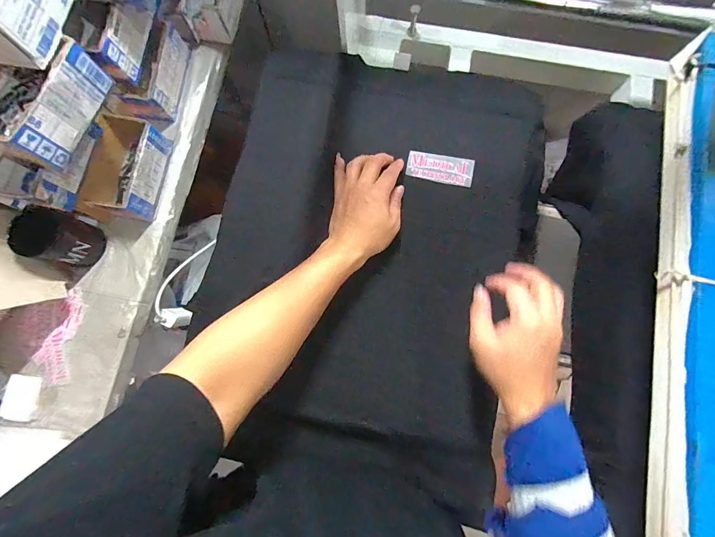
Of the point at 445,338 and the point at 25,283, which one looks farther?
the point at 25,283

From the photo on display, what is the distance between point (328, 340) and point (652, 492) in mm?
379

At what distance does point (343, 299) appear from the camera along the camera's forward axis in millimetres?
463

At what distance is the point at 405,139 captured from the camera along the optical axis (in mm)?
502

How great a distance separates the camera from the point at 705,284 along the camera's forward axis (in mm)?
333

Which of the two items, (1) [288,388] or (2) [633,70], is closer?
(1) [288,388]

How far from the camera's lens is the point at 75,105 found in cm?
45.1

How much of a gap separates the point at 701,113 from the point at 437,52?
0.440m

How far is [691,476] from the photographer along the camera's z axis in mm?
311

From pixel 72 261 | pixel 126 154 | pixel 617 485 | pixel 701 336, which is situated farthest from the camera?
pixel 126 154

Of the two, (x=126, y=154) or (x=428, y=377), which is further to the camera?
(x=126, y=154)

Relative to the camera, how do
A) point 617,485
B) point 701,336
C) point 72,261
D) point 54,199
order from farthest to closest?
1. point 72,261
2. point 54,199
3. point 617,485
4. point 701,336

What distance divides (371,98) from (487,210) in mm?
244

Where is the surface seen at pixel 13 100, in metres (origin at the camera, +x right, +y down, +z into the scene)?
(-0.433, -0.211, 0.435)

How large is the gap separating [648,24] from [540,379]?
25.76 inches

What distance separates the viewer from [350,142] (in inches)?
19.76

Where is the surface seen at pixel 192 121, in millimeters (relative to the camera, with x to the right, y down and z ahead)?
(-321, -286, 668)

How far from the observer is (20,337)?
23.72 inches

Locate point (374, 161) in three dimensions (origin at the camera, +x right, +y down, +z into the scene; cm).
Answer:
(2.3, -14.2, 45.0)

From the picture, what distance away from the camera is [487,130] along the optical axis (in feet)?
1.635

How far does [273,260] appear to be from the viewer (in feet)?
1.631

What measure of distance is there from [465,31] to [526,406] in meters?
0.698

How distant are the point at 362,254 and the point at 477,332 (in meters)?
0.158
